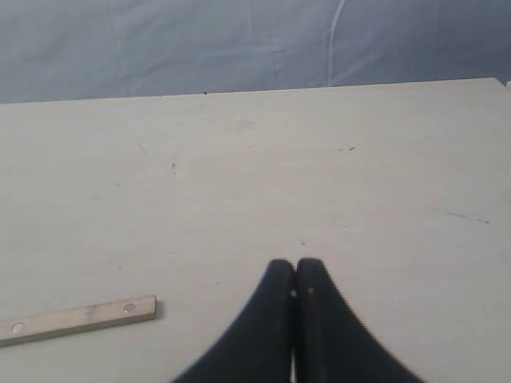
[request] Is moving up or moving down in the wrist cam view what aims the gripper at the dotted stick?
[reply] down
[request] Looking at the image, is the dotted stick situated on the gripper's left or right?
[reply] left
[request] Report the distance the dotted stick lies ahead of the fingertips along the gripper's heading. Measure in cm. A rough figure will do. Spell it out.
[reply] eighteen centimetres
